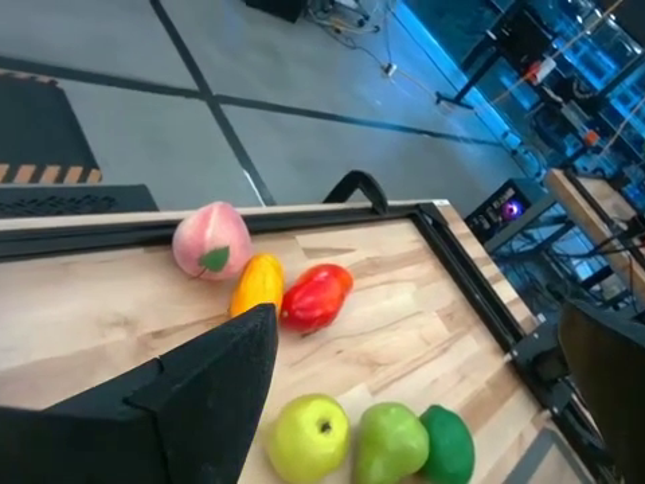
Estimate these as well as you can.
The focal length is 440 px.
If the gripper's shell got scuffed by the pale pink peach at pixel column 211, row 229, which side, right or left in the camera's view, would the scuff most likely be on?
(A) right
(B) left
B
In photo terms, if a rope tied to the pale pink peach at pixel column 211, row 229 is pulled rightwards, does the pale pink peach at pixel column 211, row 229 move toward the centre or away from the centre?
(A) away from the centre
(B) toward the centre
B
